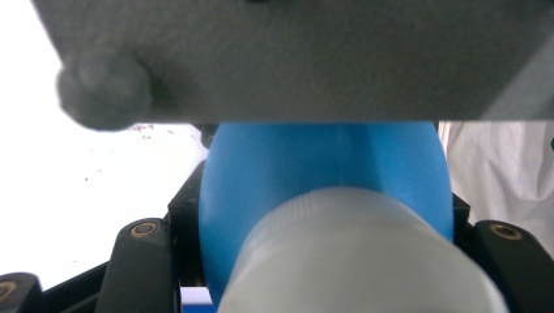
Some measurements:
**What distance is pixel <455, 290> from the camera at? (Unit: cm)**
5.0 cm

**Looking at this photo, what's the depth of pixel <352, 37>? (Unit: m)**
0.043 m

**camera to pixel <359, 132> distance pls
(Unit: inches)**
3.2 in

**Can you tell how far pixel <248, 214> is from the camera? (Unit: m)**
0.079 m

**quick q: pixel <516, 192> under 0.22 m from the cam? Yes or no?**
no

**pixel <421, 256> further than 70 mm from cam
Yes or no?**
no

